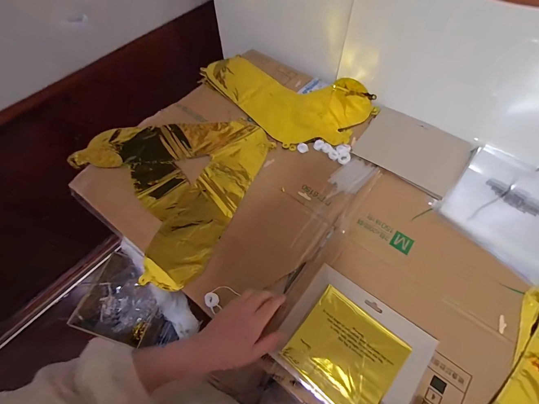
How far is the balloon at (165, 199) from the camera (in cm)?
55.8
